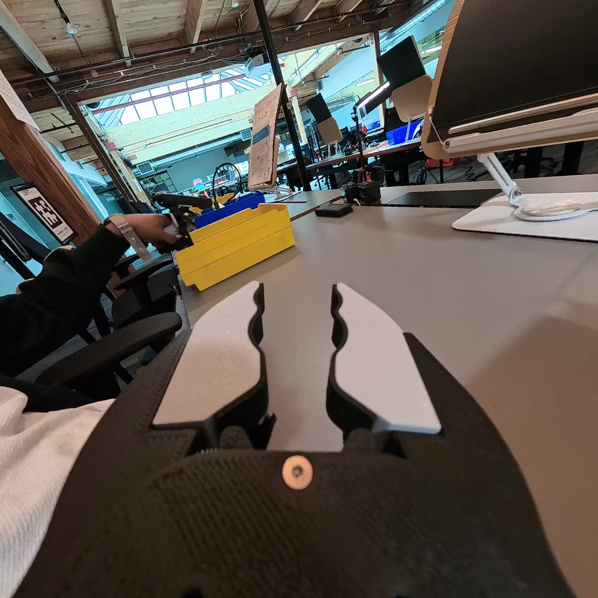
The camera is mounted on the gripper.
The depth gap between the spot at (445, 550) and the farther spot at (65, 58) is 4.10 m.
